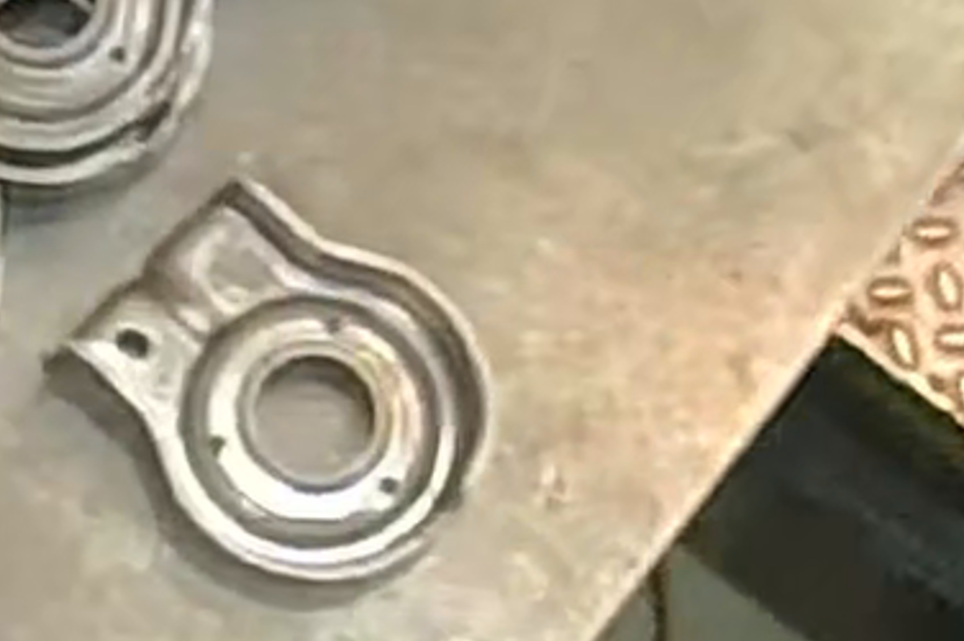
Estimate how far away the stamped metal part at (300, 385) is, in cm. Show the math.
Endpoints: (153, 251), (435, 533)
True span ≈ 12.1 cm
Span in the image = √((435 − 153)² + (533 − 251)²) = 399 px
Focal length ≈ 1830 px
Depth = focal length × true span ÷ span in the image = 1830 × 12.1 ÷ 399 = 55.5 cm
